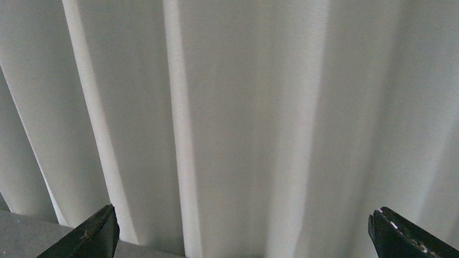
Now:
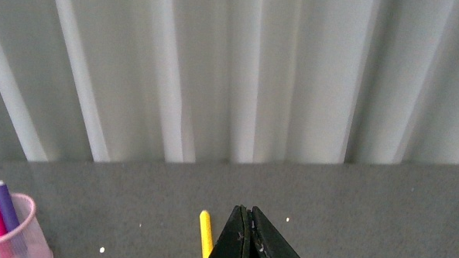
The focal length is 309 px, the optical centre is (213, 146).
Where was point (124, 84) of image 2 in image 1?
[232, 191]
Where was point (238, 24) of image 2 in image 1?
[396, 152]
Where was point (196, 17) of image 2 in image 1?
[338, 137]
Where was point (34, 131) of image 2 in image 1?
[131, 221]
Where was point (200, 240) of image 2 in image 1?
out of view
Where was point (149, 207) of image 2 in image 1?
out of view
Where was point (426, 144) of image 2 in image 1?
out of view
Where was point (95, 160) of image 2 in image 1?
out of view
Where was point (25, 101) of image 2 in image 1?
[127, 193]
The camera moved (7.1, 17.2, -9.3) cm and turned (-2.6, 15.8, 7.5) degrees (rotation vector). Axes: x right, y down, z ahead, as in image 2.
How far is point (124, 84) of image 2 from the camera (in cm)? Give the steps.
Same point in image 1: (232, 191)
Lens distortion: small
With the camera's turn undone = (232, 191) rotated by (2.6, -15.8, -7.5) degrees = (151, 180)
Parallax in y = 180 - 84 = 96 px
Pixels from centre = 180 - 146 = 34 px
Depth = (focal length * move down - pixels from centre * move ahead) / parallax = (309 * 17.2 - 34 * (-9.3)) / 96 = (5314.8 - (-316.2)) / 96 = 5631 / 96 = 58.7 cm
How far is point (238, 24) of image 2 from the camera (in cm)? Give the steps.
Same point in image 1: (396, 152)
Lens distortion: small
With the camera's turn undone = (396, 152) rotated by (2.6, -15.8, -7.5) degrees = (294, 122)
Parallax in y = 122 - 24 = 98 px
Pixels from centre = 122 - 146 = -24 px
Depth = (focal length * move down - pixels from centre * move ahead) / parallax = (309 * 17.2 - (-24) * (-9.3)) / 98 = (5314.8 - 223.2) / 98 = 5091.6 / 98 = 52.0 cm
